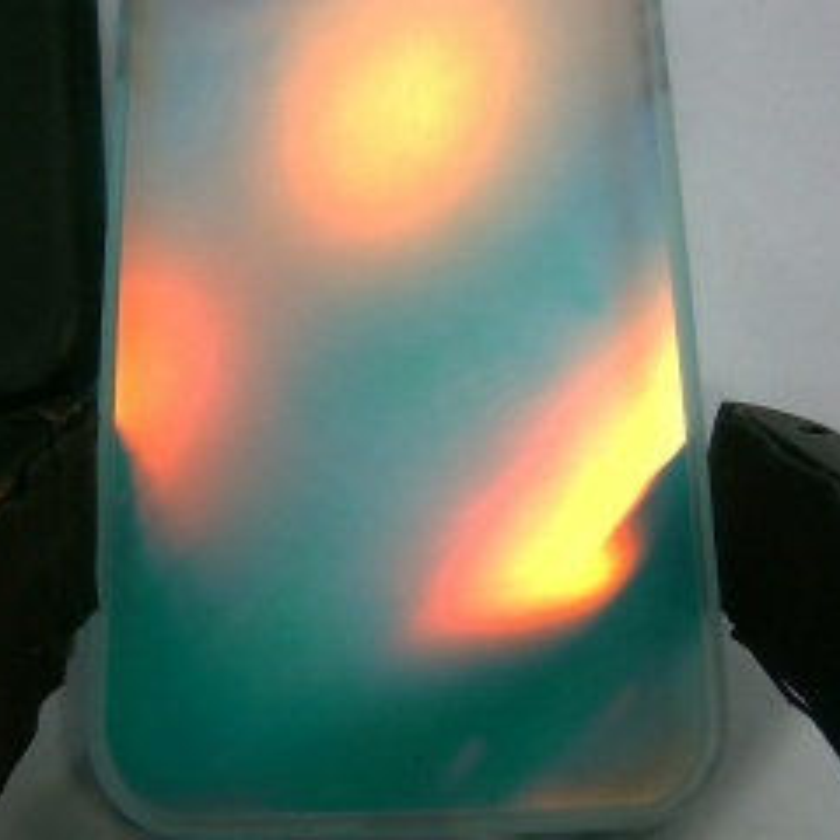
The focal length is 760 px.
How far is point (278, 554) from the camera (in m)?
0.083
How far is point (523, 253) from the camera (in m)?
0.089
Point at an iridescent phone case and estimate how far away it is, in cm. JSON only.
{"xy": [400, 652], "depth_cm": 8.1}
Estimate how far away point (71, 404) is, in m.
0.087
